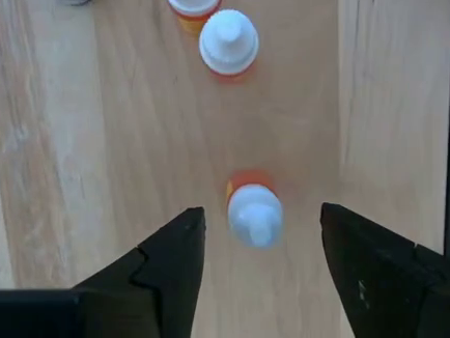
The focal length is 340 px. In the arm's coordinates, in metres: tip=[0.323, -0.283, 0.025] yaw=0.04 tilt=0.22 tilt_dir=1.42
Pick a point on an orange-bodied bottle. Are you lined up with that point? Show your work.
Orange-bodied bottle: at (254, 212)
Spot straight below the gripper: (260, 213)
Gap right in the image ≈ -0.004 m
Gap up in the image ≈ 0.004 m
Image right, in the arm's axes = (cos(yaw), sin(yaw)) = (cos(0.04), sin(0.04)) = (0.999, 0.040)
Image up, in the arm's axes = (-sin(yaw), cos(yaw)) = (-0.040, 0.999)
Move = gap right × image right + gap up × image up = -0.004 × (0.999, 0.040) + 0.004 × (-0.040, 0.999) = (-0.004, 0.004) m
Goal = tip + move = (0.323, -0.283) + (-0.004, 0.004) = (0.319, -0.279) m
Distance to move = √((-0.004)² + 0.004²) = 0.006 m
Lined up (within 0.02 m)? 0.006 < 0.02, so yes
